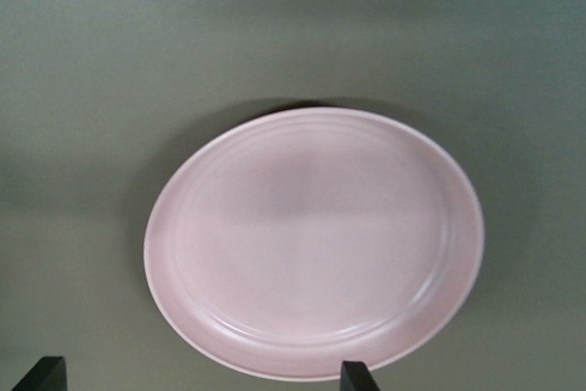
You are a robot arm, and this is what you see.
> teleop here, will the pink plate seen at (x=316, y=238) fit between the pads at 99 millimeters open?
nope
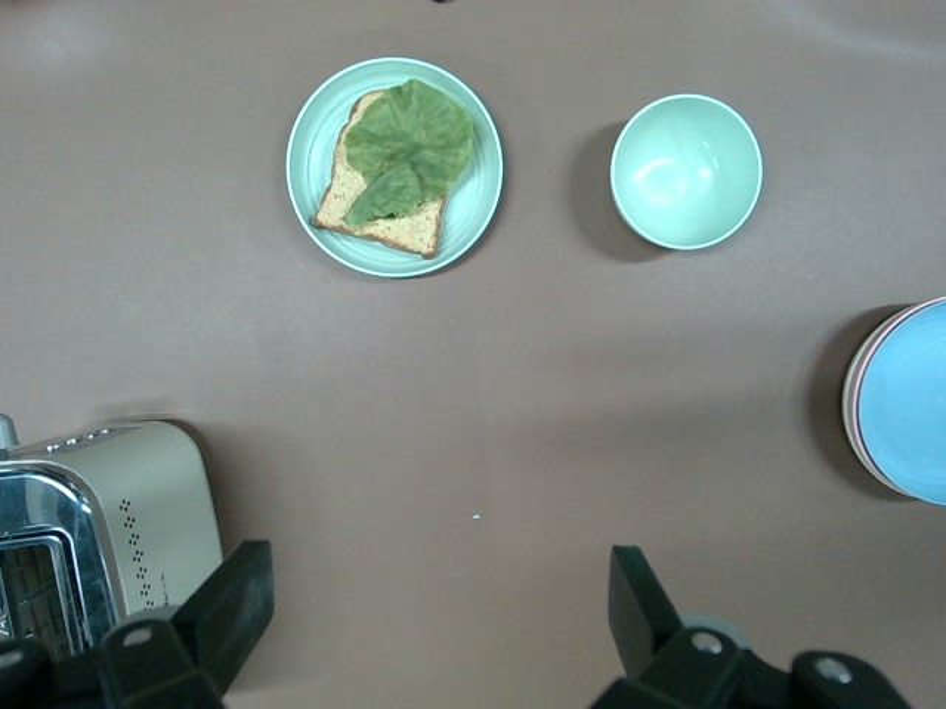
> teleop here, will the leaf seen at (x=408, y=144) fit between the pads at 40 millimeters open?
nope
